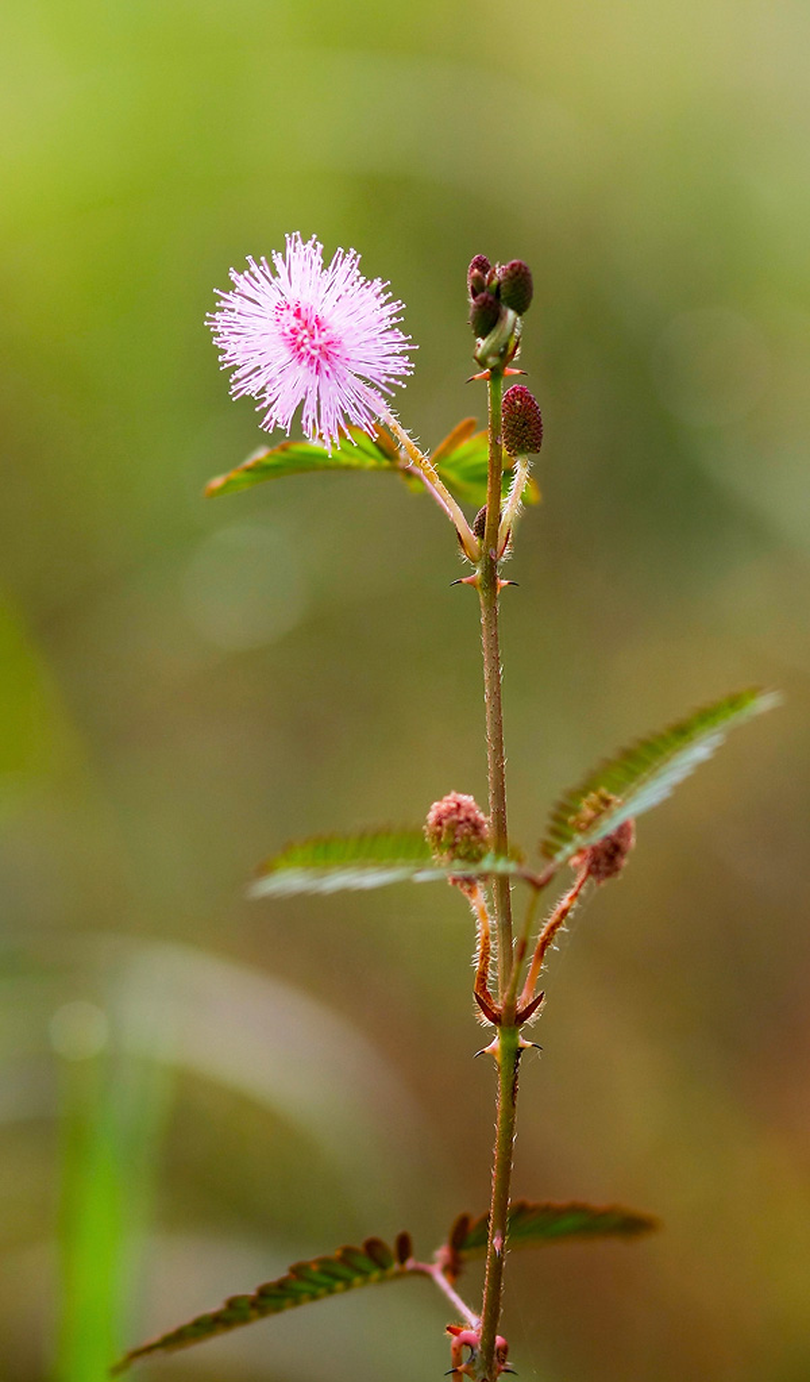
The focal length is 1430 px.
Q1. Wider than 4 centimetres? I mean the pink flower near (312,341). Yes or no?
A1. No.

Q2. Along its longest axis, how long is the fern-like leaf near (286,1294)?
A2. It's 3.2 centimetres long.

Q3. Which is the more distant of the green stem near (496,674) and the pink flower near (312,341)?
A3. The pink flower is the farther one.

